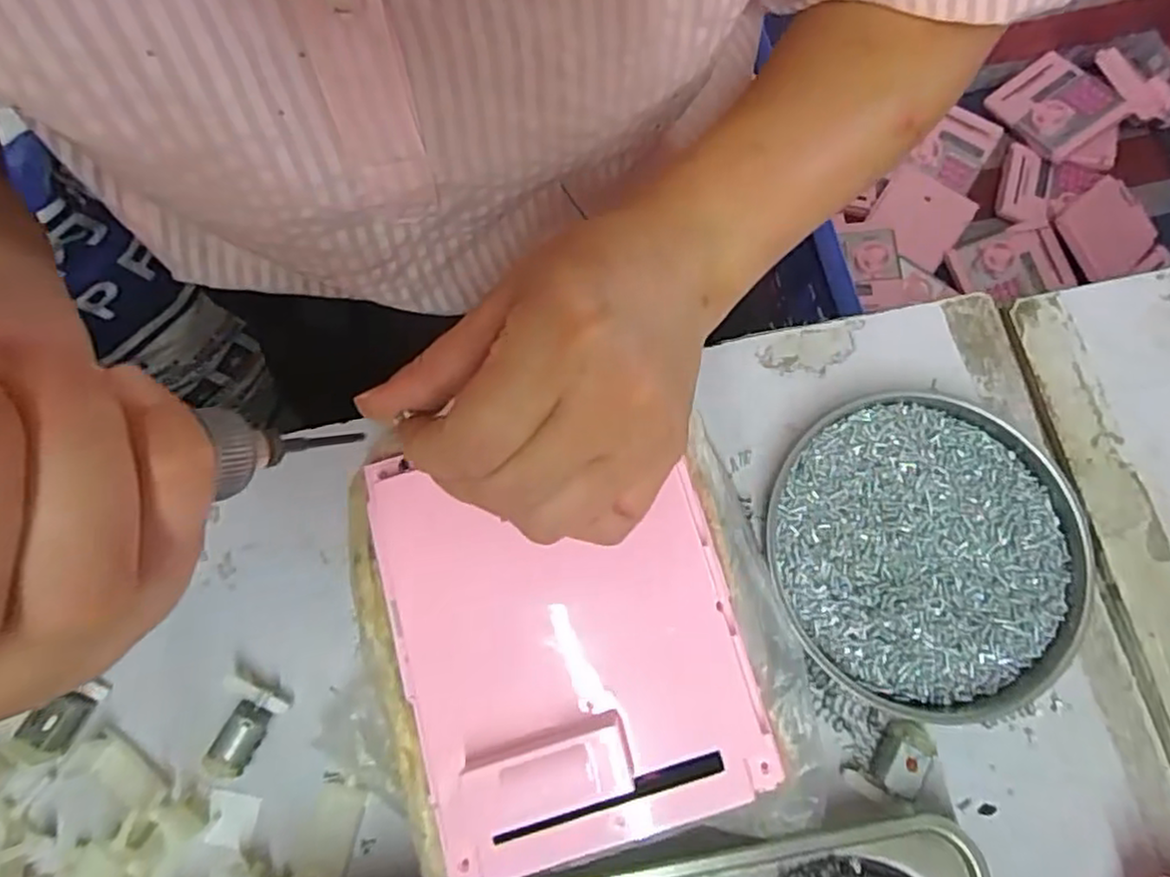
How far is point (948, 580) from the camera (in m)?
0.301
